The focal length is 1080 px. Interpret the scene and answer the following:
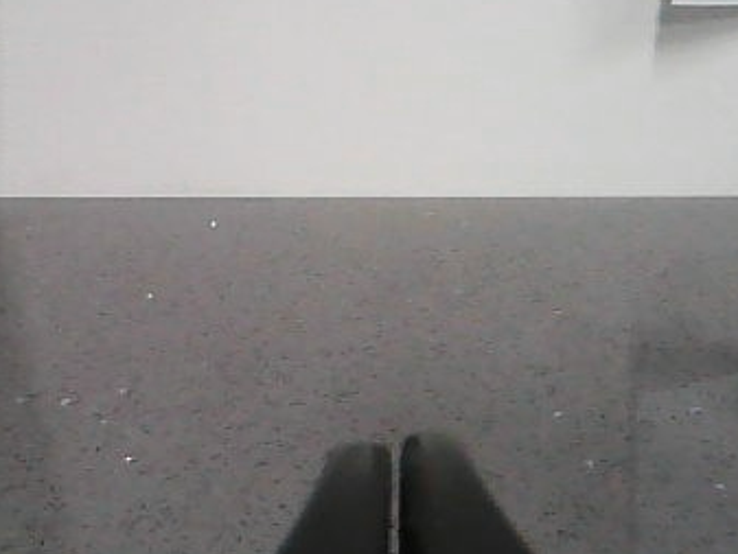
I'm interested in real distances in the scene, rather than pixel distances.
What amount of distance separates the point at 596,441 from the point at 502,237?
0.730 feet

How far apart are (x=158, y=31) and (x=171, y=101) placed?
42 millimetres

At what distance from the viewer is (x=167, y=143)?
0.66 meters

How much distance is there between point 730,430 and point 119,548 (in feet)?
0.72

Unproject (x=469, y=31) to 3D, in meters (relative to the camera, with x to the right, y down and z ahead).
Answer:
(0.060, -0.145, 0.633)

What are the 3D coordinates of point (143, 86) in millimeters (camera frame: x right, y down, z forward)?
(-134, -114, 645)

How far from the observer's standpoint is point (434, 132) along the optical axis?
25.77 inches

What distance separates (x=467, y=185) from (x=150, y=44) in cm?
20.9

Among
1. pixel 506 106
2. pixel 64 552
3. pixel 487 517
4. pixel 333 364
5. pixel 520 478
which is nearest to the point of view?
pixel 487 517

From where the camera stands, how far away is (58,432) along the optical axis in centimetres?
39.9

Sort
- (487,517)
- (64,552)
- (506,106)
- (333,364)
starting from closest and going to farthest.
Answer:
(487,517) < (64,552) < (333,364) < (506,106)

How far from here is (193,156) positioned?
0.66 metres

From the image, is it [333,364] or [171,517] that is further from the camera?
[333,364]

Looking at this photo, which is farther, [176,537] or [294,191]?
[294,191]

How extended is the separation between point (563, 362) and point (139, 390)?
0.569 ft

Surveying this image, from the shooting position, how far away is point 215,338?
475mm

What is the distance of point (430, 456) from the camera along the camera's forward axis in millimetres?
110

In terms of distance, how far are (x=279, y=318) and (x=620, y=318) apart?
156 mm

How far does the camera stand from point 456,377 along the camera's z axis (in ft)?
1.44

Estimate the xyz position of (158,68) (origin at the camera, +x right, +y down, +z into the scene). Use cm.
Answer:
(-12.4, -12.3, 64.1)

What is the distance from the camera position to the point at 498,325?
48.7 cm

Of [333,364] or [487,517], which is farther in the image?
[333,364]

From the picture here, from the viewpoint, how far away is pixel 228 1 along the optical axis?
2.056 feet
